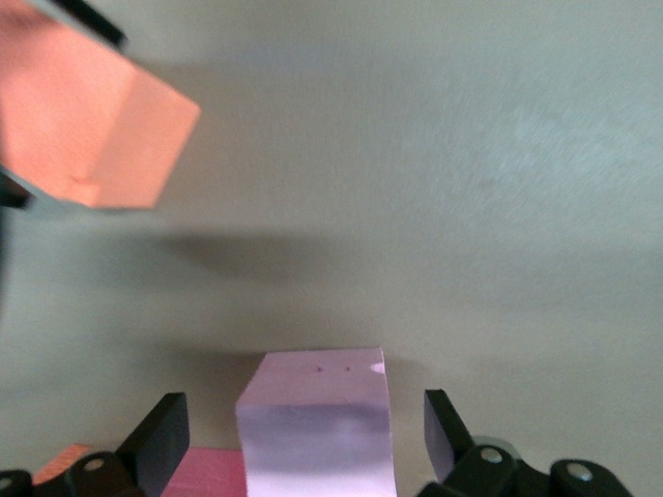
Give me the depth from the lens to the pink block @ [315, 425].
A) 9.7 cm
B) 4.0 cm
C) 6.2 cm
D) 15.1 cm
D) 15.1 cm
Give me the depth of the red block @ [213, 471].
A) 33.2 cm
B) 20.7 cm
B) 20.7 cm
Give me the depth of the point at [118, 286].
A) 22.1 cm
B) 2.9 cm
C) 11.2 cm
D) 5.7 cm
A) 22.1 cm
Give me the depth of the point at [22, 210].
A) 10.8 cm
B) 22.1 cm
B) 22.1 cm
